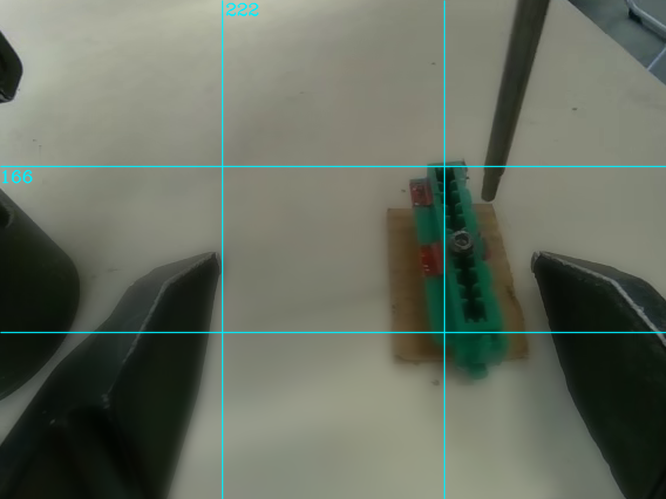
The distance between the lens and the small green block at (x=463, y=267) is 9.2 cm.
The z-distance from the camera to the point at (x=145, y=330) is 6.5 cm.
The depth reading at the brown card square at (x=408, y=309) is 9.8 cm.
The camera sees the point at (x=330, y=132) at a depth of 13.4 cm.
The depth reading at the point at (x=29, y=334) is 9.3 cm.
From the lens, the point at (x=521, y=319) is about 9.5 cm away.
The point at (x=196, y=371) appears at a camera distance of 8.1 cm.
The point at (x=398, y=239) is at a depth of 10.9 cm.
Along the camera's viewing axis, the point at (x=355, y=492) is 8.1 cm out.
